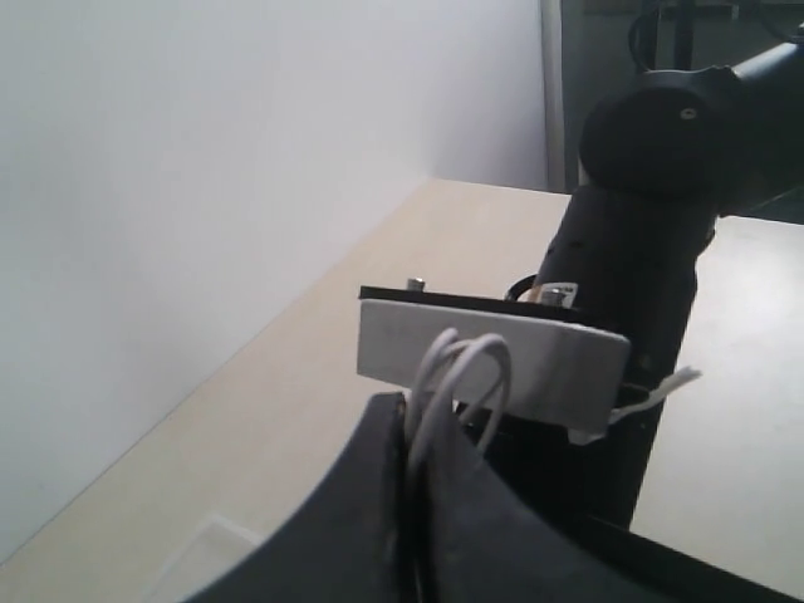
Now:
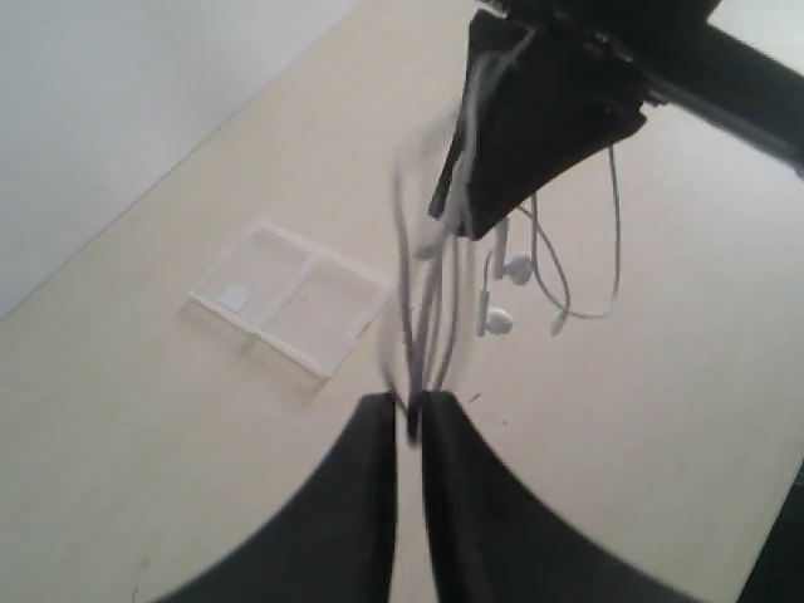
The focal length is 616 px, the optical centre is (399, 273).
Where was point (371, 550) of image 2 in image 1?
on the gripper
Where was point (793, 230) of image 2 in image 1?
[752, 508]
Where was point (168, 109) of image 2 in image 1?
[125, 398]
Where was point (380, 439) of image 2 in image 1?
on the gripper
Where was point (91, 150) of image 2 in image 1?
[37, 448]
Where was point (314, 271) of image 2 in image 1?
hidden
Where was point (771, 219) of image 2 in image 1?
[729, 497]
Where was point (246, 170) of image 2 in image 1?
[200, 456]
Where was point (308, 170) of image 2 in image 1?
[265, 453]
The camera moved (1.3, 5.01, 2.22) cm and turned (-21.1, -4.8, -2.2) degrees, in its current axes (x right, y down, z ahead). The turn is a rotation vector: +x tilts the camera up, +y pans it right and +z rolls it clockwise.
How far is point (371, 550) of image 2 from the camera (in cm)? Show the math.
Match in image 1: it moves with the camera, so can't triangulate
Depth ≈ 6.8 cm
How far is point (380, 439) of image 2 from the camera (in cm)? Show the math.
Match in image 1: it moves with the camera, so can't triangulate
Depth ≈ 9.6 cm
